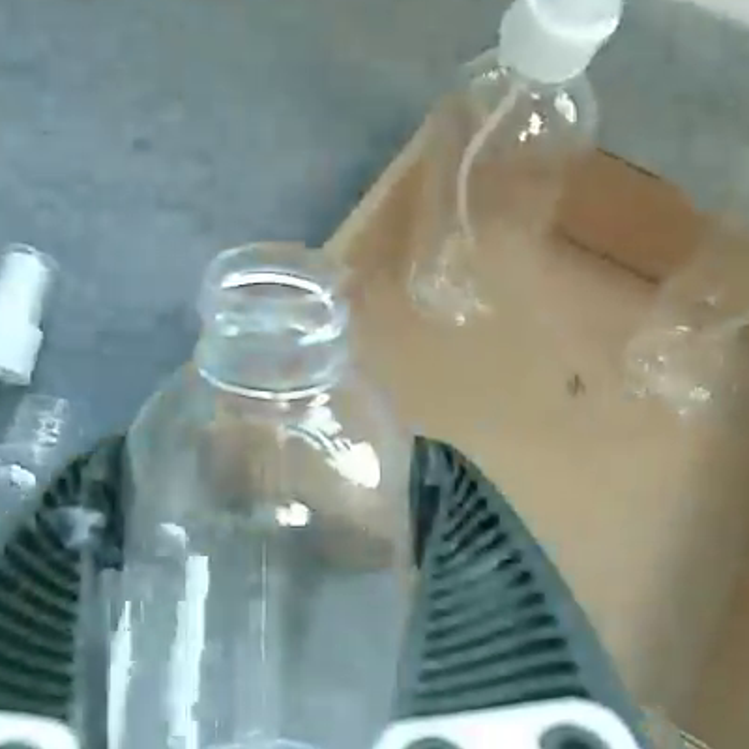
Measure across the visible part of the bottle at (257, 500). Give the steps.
Real span ~ 3.7 cm
Opposite edges: (127, 492), (409, 511)
Apparent span = sqrt((409 - 127)**2 + (511 - 492)**2) = 283 px
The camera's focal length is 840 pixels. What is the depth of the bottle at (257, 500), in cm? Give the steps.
Distance from the camera = focal length * real span / apparent span = 840 * 3.7 / 283 = 11.0 cm
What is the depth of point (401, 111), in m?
0.345
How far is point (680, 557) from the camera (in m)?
0.249
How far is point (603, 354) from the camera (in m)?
0.286
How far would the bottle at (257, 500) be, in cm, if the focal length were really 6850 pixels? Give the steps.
Distance from the camera = focal length * real span / apparent span = 6850 * 3.7 / 283 = 89.6 cm
